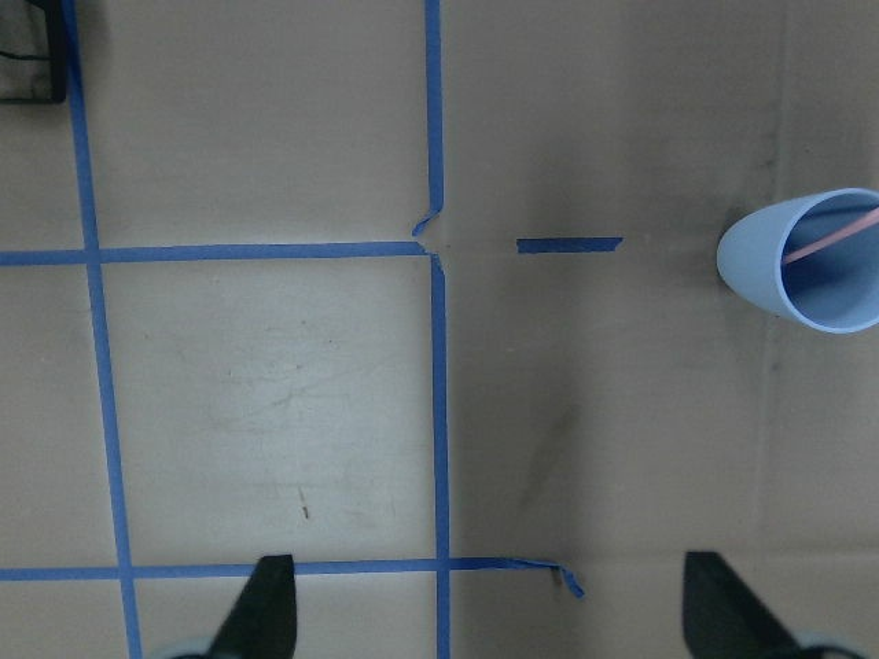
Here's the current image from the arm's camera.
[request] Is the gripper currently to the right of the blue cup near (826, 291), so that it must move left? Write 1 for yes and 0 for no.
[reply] 0
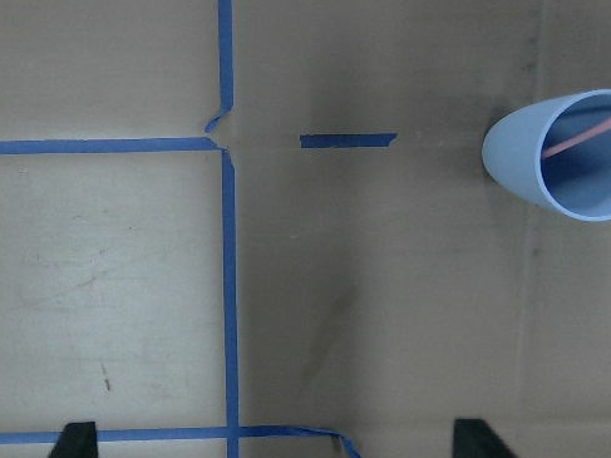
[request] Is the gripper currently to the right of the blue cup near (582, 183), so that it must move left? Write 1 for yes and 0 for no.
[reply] 0
